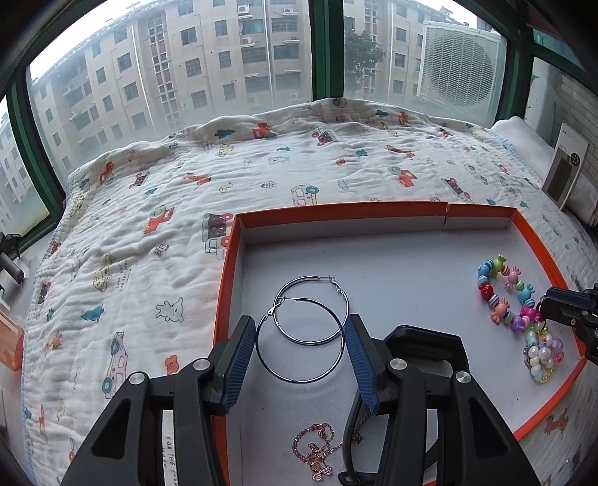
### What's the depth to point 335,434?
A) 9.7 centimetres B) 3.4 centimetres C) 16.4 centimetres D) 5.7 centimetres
A

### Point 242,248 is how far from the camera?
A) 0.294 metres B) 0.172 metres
B

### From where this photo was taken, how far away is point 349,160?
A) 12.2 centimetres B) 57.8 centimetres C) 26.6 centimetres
C

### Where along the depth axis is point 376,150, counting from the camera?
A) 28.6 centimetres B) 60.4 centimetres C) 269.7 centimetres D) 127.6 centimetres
A

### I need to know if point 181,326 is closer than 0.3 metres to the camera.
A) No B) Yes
B

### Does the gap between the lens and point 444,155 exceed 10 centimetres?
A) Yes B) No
A

